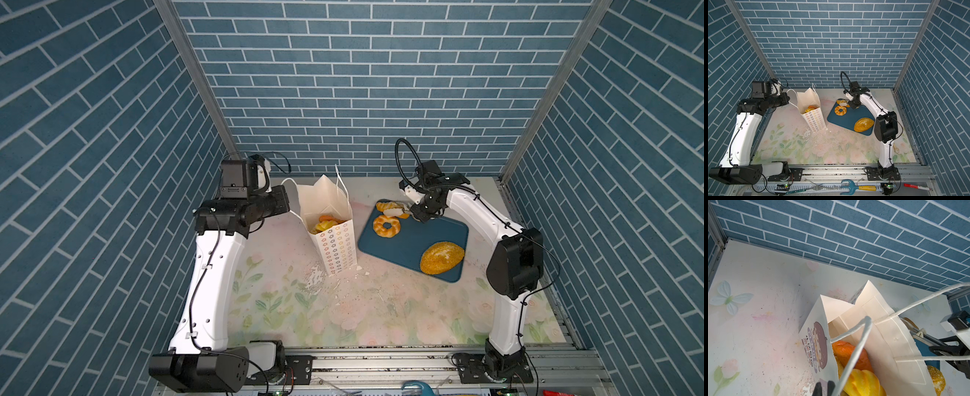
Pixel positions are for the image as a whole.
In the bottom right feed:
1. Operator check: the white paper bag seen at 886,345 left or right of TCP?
right
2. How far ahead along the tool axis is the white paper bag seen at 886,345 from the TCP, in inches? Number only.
4.3
